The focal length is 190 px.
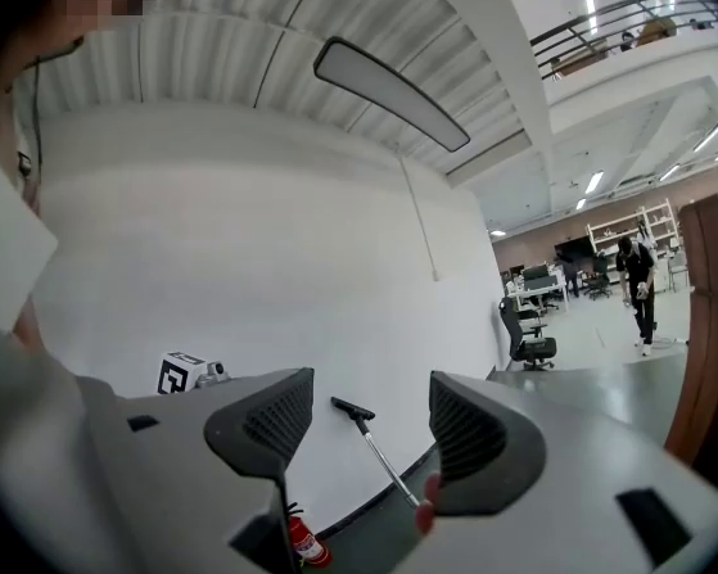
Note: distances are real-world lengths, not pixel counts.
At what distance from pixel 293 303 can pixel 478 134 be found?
228.2cm

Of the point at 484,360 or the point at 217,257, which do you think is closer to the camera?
the point at 217,257

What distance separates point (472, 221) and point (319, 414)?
9.344 feet

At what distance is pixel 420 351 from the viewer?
50.17 inches

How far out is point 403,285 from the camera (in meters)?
1.30

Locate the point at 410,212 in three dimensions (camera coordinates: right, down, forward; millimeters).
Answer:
(431, -633, 1539)

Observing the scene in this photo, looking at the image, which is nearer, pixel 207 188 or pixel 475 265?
pixel 207 188

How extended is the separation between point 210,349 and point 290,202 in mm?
779

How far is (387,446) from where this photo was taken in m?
0.96

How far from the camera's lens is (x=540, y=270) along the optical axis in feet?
11.26

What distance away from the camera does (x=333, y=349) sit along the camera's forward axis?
0.93 metres

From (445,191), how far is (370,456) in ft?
8.58

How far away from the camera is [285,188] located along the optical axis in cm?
94.7

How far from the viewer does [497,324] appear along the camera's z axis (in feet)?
7.40

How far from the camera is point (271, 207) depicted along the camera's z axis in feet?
2.91

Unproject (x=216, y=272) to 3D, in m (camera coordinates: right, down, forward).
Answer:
(-0.581, -0.052, 0.703)

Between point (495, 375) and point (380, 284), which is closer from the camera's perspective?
point (380, 284)

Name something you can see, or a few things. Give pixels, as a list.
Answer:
- wand (385, 459)
- fire extinguisher (303, 542)
